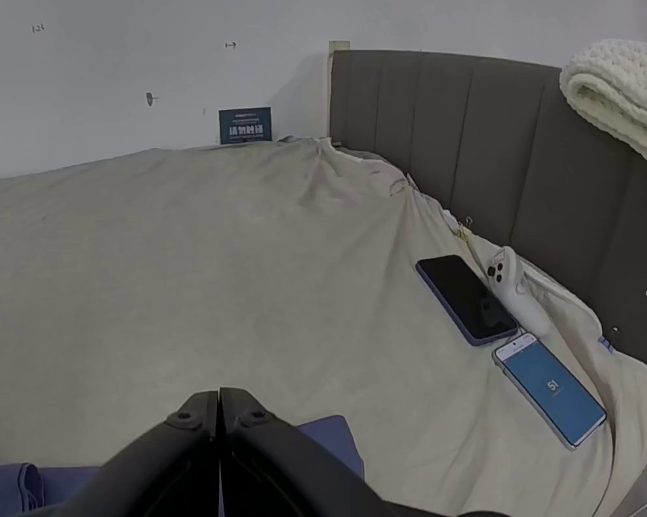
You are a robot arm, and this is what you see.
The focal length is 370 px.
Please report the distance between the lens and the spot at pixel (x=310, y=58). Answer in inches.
44.6

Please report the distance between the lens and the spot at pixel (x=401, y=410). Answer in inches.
13.4

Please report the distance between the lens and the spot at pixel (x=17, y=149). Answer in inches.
34.1

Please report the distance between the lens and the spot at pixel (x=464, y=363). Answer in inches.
15.6

